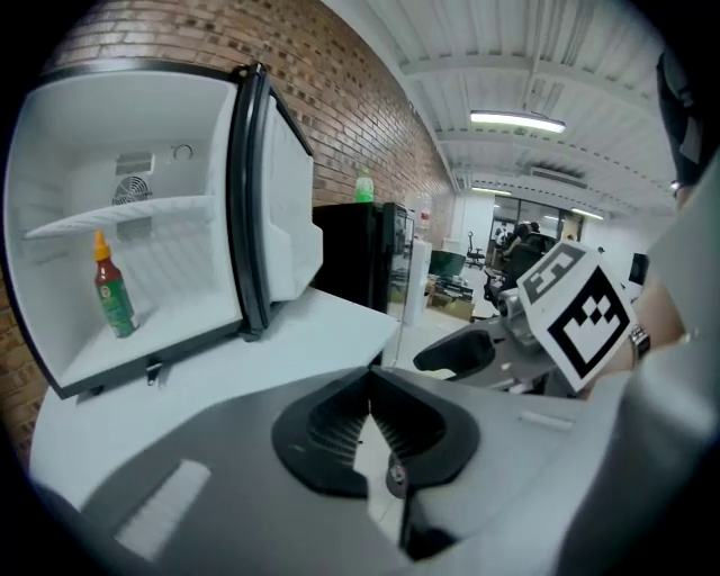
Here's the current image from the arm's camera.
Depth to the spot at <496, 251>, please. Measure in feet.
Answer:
approx. 14 ft
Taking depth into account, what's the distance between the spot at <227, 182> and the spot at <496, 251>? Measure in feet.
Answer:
approx. 19 ft
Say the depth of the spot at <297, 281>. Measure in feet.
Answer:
approx. 1 ft
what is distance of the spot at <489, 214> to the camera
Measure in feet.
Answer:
approx. 14 ft
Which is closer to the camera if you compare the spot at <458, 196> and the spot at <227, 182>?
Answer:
the spot at <227, 182>
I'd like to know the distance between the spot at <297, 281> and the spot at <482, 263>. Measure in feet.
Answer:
approx. 19 ft
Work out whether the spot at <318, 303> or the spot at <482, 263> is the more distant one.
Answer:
the spot at <482, 263>
